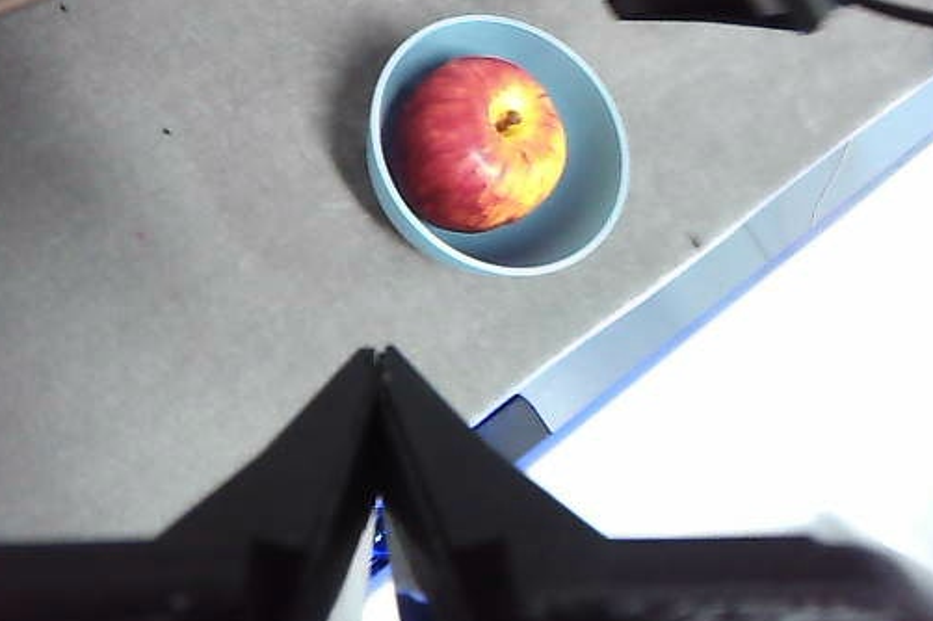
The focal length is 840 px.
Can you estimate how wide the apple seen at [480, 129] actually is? approx. 7 centimetres
